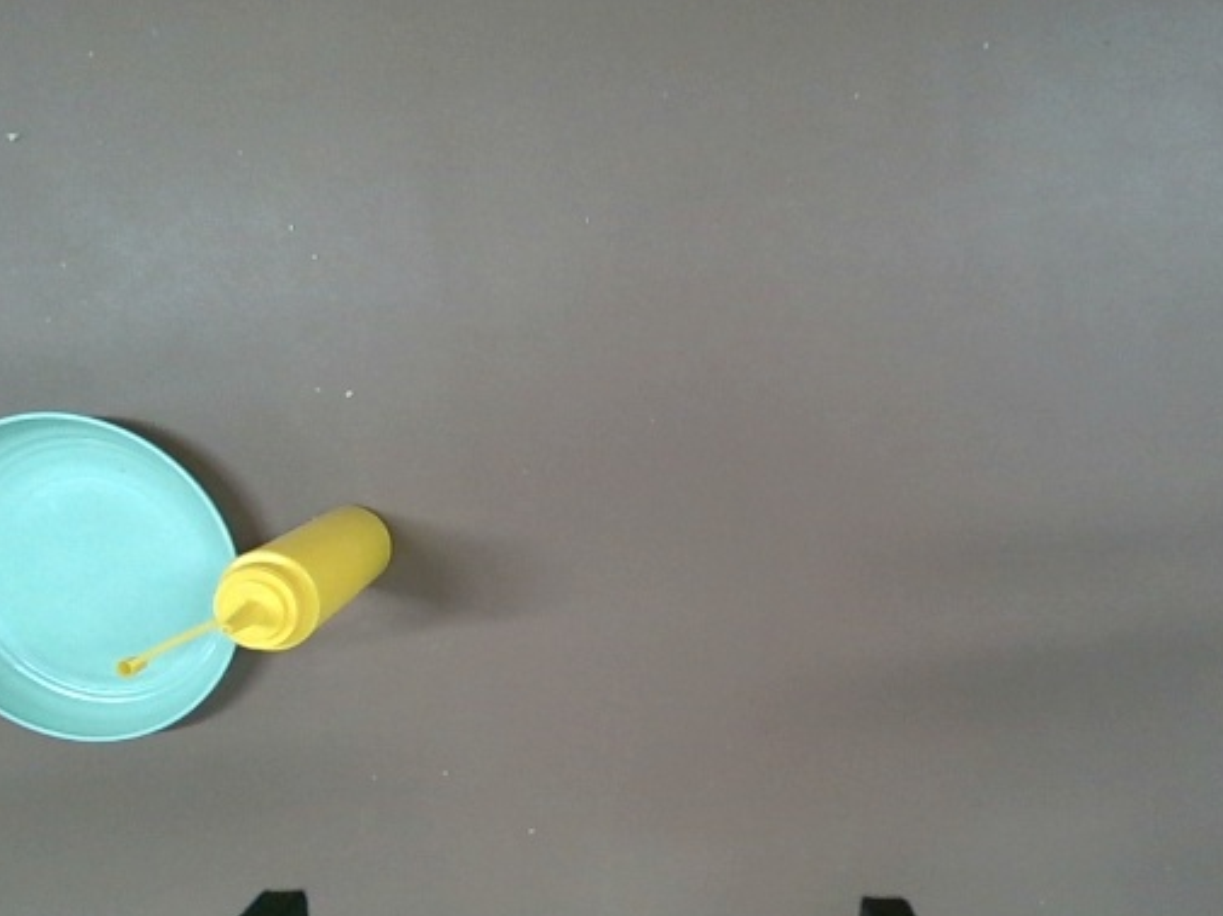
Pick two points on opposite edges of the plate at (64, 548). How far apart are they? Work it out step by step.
Real size ≈ 19.7 cm
Edges: (63, 737), (71, 415)
Size in pixels = √((71 − 63)² + (737 − 415)²) = 322 px
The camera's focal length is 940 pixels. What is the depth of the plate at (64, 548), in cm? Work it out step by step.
Depth = focal length × real size / size in pixels = 940 × 19.7 / 322 = 57.5 cm
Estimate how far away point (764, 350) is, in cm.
53.7
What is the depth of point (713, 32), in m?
0.499
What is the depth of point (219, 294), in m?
0.531
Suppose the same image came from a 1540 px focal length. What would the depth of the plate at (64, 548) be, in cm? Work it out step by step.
Depth = focal length × real size / size in pixels = 1540 × 19.7 / 322 = 94.2 cm
